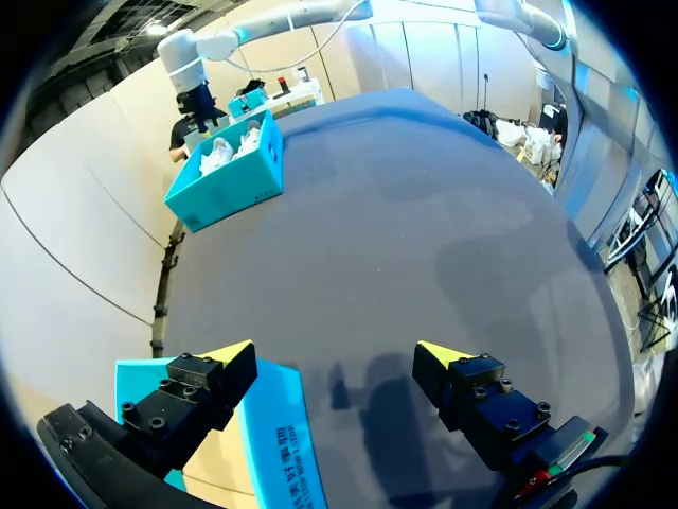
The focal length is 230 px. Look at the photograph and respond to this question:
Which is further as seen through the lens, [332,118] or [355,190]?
[332,118]

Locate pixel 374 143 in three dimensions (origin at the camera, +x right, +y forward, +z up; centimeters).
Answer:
(10.7, 56.8, 32.8)

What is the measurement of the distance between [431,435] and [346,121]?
0.88m

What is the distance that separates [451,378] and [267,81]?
2661mm

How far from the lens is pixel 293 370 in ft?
0.93

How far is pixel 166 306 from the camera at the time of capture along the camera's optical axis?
1.48 m

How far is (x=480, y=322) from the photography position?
0.27 m

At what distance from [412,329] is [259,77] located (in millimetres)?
2634

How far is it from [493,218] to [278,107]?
2360mm

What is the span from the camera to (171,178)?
1.97 m

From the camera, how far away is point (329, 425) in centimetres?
24.2

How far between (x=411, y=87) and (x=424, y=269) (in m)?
2.28

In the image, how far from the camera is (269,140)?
0.52m

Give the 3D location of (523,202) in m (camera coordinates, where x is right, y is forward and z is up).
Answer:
(0.408, 0.350, 0.126)

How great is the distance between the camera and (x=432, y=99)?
68.83 inches

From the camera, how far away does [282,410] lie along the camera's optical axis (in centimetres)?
20.7

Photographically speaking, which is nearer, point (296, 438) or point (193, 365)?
point (193, 365)

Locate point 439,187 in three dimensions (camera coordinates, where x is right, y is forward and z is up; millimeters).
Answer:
(217, 423, 154)

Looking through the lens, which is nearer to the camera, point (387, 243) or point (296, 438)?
point (296, 438)

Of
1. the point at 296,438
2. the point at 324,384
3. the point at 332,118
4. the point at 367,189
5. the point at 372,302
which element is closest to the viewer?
the point at 296,438

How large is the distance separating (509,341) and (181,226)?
2.79 m

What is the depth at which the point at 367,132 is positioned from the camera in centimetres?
62.0

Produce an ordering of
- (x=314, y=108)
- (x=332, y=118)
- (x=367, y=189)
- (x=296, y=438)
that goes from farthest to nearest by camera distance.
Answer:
(x=314, y=108) → (x=332, y=118) → (x=367, y=189) → (x=296, y=438)
